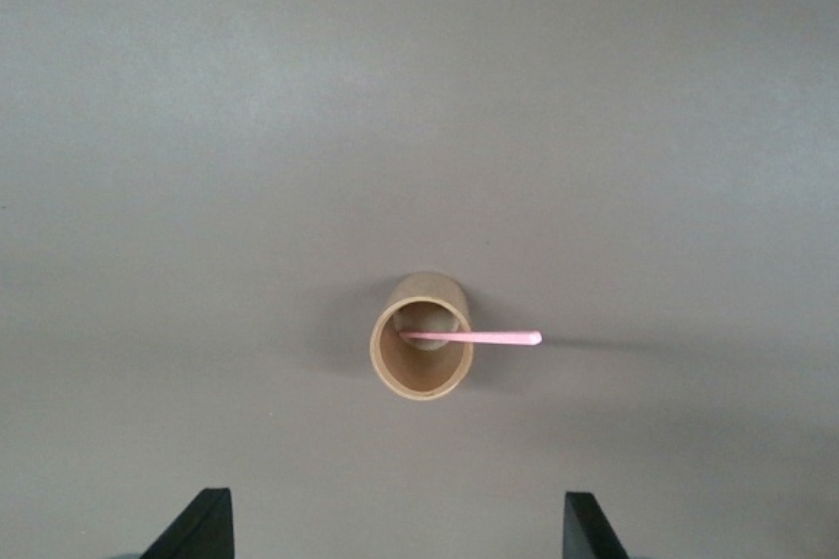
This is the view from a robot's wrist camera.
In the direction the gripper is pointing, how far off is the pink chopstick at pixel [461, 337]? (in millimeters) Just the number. 270
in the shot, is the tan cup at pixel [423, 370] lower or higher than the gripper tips higher
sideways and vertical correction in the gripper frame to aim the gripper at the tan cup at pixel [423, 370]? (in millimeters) 1 to the left, then 40 down
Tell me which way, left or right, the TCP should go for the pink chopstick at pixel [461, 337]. right
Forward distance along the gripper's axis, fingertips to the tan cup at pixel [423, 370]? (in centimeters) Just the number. 32.6
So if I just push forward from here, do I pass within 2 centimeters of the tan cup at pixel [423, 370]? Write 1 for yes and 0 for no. 0
